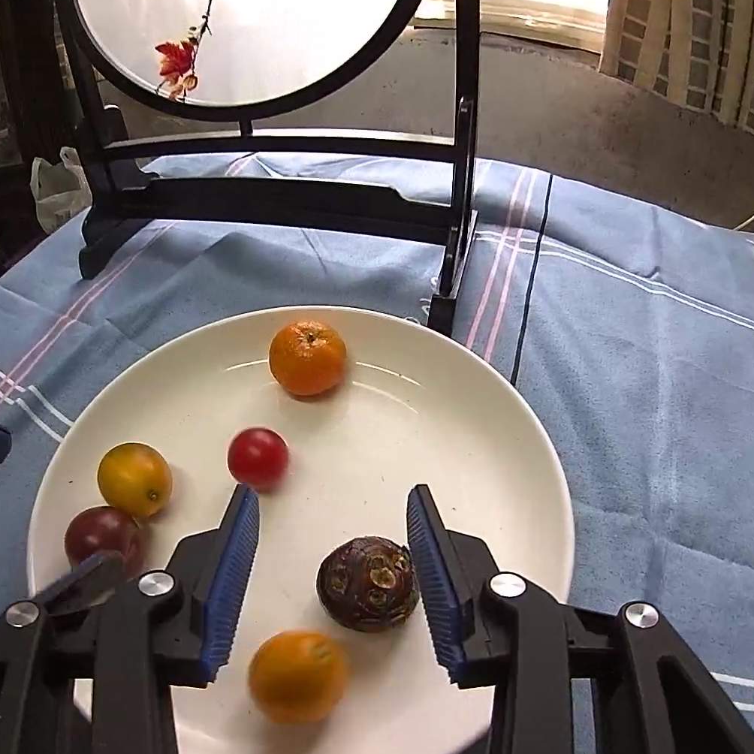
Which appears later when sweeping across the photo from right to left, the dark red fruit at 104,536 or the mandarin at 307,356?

the dark red fruit

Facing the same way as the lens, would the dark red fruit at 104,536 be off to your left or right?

left

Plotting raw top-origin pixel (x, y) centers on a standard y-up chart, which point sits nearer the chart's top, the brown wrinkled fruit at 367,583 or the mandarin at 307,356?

the brown wrinkled fruit

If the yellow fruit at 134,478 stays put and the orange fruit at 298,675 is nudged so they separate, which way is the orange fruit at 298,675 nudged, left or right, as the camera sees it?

right

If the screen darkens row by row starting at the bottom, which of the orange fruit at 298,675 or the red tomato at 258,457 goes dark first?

the orange fruit

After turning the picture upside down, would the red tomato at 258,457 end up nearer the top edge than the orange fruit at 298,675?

no

